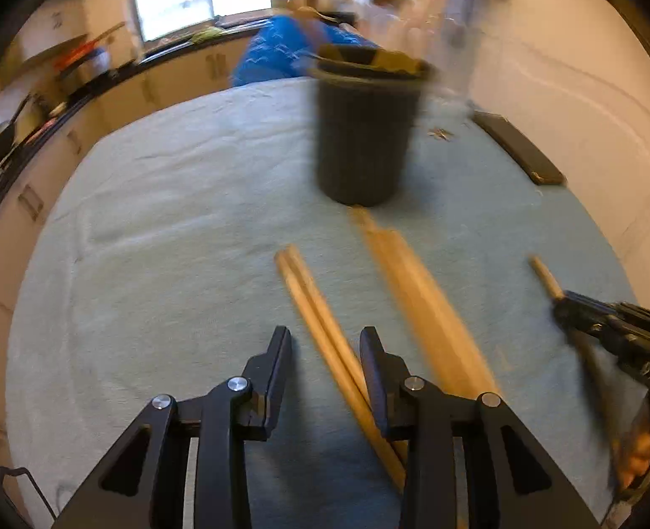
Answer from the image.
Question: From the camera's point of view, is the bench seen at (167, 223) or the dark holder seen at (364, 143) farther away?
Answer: the bench

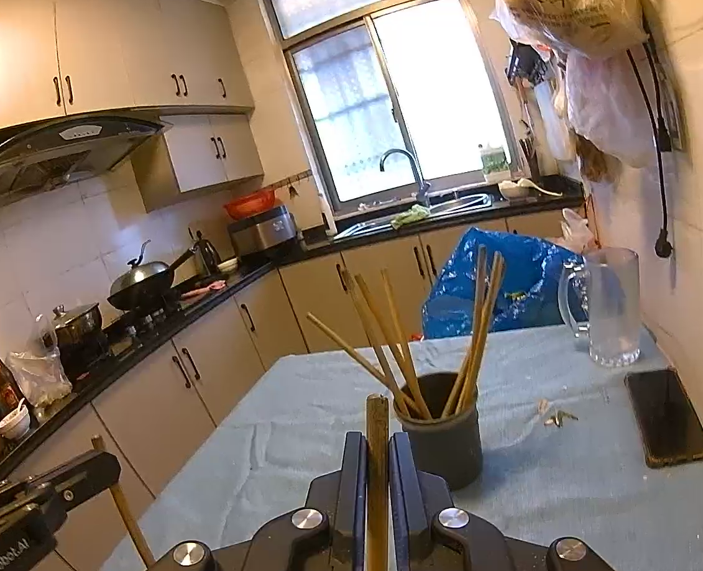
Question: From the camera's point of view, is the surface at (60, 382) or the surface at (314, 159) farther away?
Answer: the surface at (314, 159)

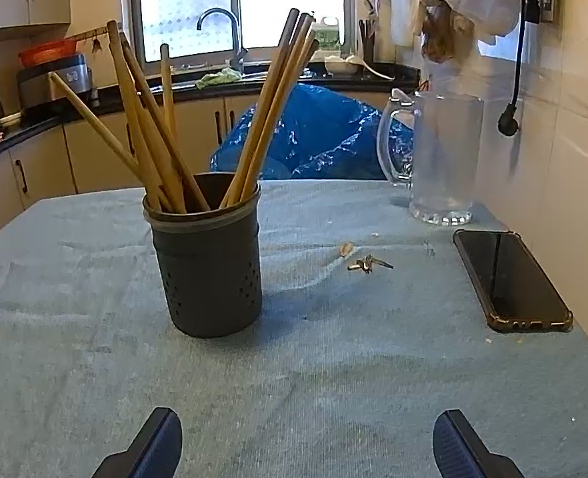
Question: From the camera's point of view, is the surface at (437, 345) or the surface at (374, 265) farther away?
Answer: the surface at (374, 265)

